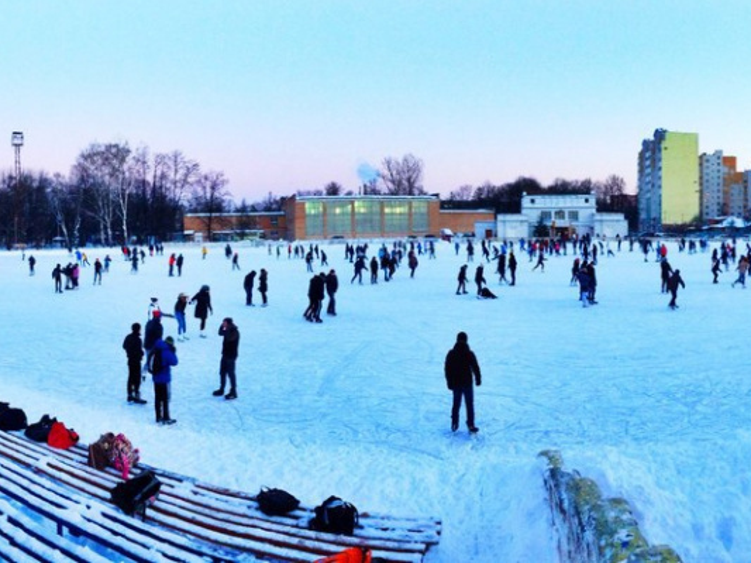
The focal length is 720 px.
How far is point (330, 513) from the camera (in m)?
4.891
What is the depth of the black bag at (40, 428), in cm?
683.2
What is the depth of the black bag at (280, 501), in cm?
519.5
